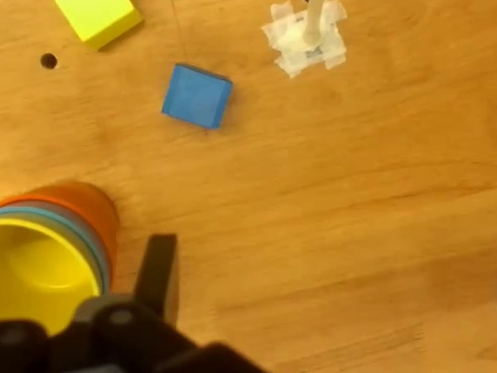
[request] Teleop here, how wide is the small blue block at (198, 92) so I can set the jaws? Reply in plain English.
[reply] Roughly 3.3 cm.
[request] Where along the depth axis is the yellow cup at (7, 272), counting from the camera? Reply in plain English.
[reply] I'd estimate 34.3 cm.
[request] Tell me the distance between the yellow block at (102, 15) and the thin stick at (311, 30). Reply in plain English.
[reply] Around 11.9 cm, point to point.
